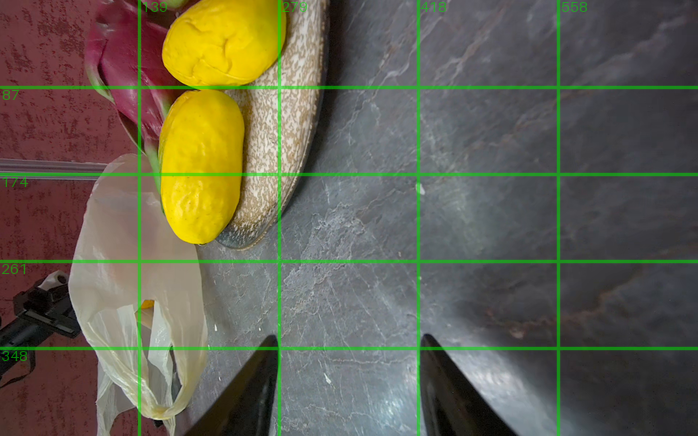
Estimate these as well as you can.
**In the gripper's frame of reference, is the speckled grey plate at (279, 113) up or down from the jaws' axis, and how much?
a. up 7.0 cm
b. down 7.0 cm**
a.

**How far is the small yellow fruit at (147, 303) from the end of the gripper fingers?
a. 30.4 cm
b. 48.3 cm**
a.

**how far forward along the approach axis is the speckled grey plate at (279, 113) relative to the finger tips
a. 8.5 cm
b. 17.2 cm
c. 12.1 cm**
c.

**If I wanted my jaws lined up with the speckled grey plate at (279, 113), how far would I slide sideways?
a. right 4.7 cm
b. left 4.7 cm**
b.

